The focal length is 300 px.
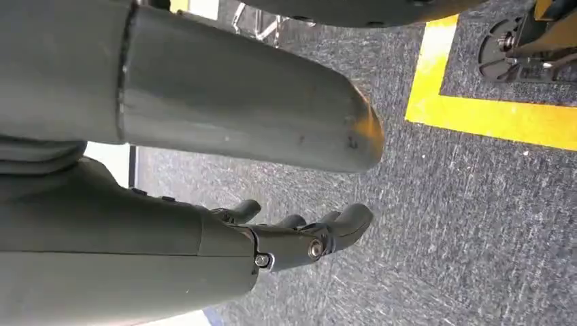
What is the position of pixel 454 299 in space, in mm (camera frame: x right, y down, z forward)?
(345, 283, 610)

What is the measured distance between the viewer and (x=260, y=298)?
120.4 cm

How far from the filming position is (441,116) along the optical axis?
0.62 metres

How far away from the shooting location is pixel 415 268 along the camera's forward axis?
26.65 inches

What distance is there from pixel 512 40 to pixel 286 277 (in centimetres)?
92.9

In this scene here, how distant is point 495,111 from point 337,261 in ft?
1.83

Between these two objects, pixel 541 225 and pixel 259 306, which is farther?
pixel 259 306

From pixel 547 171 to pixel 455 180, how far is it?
14.8 centimetres

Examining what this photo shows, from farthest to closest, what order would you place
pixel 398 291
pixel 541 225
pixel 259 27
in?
pixel 259 27 > pixel 398 291 > pixel 541 225

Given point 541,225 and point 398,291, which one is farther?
point 398,291

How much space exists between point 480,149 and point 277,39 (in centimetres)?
78.0

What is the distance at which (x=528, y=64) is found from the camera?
0.49 metres

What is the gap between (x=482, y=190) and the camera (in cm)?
56.3

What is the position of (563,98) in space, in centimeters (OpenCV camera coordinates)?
(44.4, -10.7, 47.2)

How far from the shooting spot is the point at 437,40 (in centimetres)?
62.8

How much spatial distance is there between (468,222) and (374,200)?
0.740 ft

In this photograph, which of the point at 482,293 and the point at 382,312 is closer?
the point at 482,293

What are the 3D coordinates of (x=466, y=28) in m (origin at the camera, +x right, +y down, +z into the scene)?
(0.354, -0.272, 0.581)

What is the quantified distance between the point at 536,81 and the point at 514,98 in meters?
0.04

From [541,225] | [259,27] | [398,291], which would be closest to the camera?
[541,225]

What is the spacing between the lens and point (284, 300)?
107.8 cm

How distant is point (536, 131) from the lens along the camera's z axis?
0.50m

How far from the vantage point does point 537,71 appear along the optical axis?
48.4 centimetres
